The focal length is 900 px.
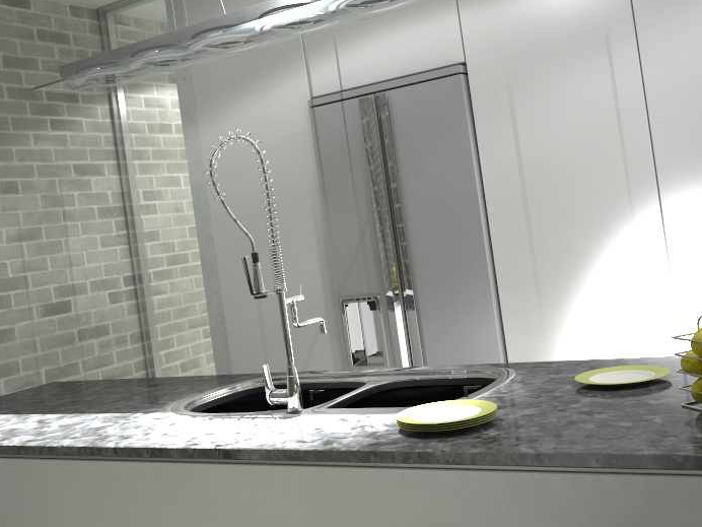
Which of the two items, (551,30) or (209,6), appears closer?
(551,30)

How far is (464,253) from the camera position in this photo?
3.69m

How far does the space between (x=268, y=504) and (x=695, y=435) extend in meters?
0.89

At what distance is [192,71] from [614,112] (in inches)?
80.8

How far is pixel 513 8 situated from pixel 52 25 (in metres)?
2.94

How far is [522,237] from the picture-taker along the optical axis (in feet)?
11.8

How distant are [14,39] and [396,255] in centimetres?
264

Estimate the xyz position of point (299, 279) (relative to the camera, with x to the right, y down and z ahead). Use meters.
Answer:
(-0.24, 0.07, 4.16)

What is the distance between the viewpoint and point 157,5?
5.26m

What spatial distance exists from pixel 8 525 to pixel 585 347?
216cm

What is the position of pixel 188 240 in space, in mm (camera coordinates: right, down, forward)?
(-968, -139, 5321)

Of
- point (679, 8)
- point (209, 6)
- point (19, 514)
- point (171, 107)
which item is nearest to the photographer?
point (19, 514)

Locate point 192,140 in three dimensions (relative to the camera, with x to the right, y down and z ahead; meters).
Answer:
(-0.78, -0.61, 4.40)

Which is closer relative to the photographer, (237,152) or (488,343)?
(488,343)

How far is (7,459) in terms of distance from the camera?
94.4 inches

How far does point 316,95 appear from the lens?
158 inches

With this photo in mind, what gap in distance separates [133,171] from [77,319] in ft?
3.21

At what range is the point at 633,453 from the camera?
1.56 m

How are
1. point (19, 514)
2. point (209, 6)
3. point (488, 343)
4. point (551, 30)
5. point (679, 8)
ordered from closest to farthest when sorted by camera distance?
point (19, 514) → point (679, 8) → point (551, 30) → point (488, 343) → point (209, 6)

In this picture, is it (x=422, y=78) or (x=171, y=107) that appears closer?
(x=422, y=78)

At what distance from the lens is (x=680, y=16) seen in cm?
322

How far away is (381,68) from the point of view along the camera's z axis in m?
3.84

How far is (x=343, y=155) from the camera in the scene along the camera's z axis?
12.9 ft
